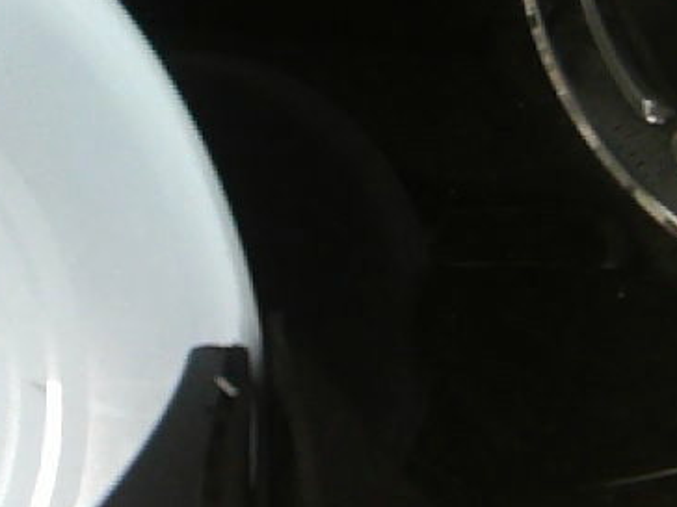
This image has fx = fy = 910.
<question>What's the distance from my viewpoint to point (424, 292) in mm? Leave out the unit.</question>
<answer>205</answer>
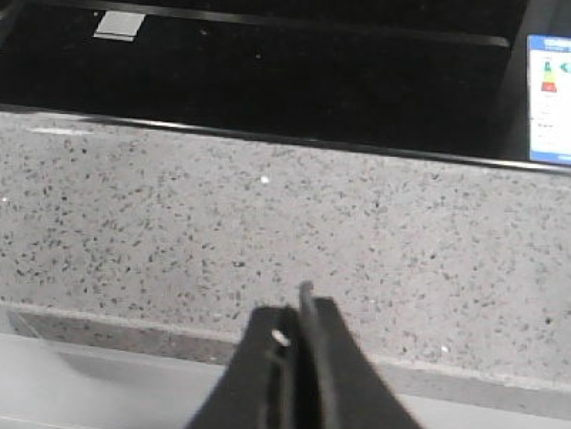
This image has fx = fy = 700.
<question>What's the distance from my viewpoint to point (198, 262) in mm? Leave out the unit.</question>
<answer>273</answer>
